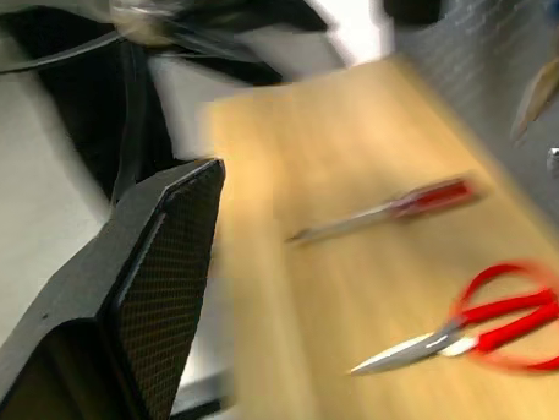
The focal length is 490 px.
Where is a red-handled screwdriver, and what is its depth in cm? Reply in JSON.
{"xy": [455, 192], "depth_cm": 45.6}
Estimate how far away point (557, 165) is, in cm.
10.2
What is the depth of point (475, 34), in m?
0.455
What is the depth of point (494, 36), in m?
0.417
